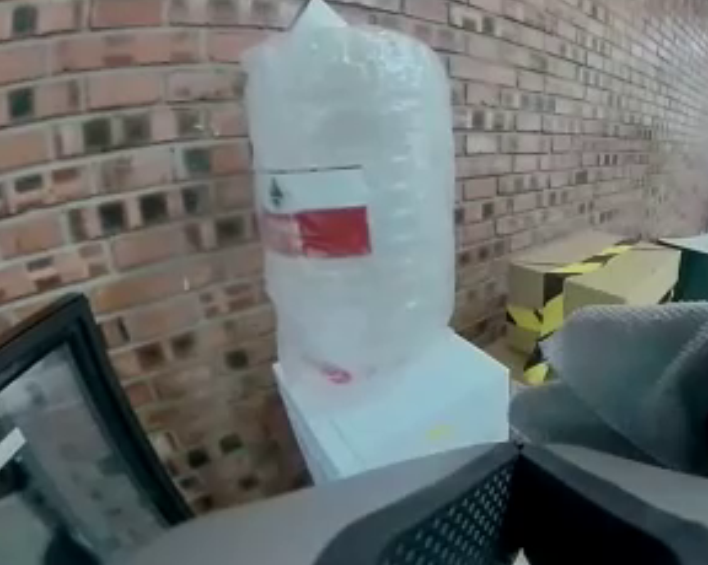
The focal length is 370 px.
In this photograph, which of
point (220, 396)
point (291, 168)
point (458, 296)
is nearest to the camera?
point (291, 168)

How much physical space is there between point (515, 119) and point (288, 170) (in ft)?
2.342

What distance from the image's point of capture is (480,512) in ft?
0.267

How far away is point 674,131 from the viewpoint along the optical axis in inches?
51.70

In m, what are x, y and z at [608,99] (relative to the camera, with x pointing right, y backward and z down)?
(0.838, -0.985, -0.661)

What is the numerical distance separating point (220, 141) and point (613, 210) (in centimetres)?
138.7

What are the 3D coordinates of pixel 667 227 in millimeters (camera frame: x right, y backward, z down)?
(1746, -1573, -304)

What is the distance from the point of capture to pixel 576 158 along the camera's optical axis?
1.008 metres

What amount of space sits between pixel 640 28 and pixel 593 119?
1.744 ft

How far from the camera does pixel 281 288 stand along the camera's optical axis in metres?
0.470

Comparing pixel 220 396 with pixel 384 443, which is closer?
pixel 384 443

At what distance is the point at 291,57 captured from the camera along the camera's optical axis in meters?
0.349

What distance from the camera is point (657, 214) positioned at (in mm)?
1465

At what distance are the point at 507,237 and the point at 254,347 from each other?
69.1 cm

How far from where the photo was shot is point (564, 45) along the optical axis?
32.38 inches

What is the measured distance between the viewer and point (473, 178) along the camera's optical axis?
852 millimetres

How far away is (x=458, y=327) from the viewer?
0.991 metres

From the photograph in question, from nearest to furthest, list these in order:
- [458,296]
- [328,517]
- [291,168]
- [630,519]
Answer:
[630,519]
[328,517]
[291,168]
[458,296]

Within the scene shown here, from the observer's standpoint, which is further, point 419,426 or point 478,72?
point 478,72

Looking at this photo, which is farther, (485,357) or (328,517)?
(485,357)

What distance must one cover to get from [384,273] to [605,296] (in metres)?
0.415

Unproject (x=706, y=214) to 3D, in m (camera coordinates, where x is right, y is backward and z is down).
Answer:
(2.730, -1.990, -0.521)

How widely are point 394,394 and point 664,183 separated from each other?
1878 mm
